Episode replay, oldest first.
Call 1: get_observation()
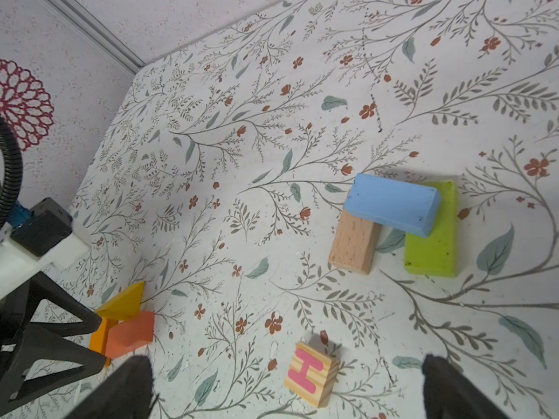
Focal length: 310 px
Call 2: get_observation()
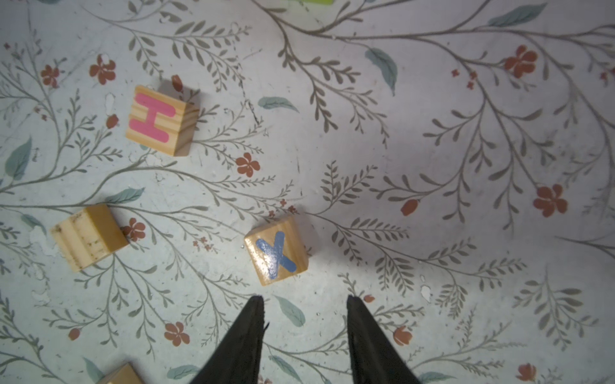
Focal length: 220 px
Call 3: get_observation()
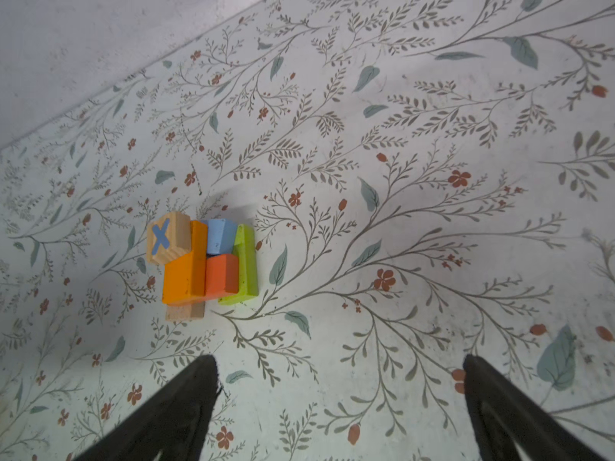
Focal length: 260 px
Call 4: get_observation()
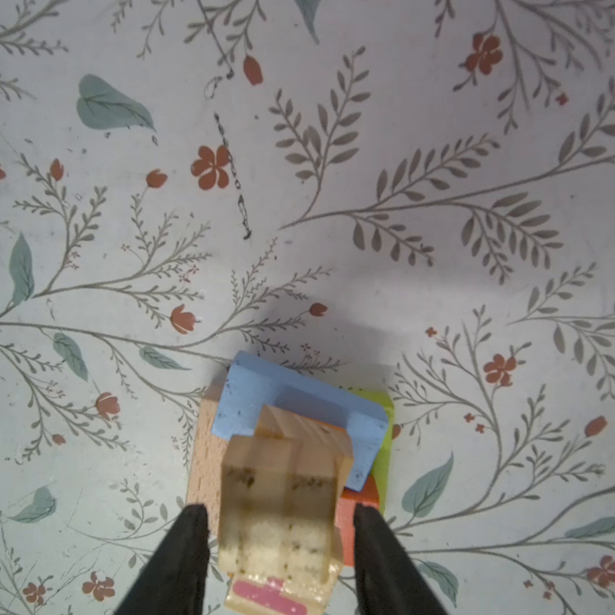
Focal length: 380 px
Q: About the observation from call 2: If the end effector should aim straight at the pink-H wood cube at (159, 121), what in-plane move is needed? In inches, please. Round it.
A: left: 3 in / up: 3 in
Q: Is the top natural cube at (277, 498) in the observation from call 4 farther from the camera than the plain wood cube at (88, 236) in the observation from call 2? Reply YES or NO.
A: NO
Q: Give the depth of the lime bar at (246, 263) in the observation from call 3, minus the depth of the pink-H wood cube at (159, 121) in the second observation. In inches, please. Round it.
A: 4 in
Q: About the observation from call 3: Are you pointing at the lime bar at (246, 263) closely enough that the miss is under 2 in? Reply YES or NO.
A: NO
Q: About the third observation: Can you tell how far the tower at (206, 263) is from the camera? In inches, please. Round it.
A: 8 in
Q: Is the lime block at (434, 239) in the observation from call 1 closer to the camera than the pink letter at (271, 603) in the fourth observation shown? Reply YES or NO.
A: NO
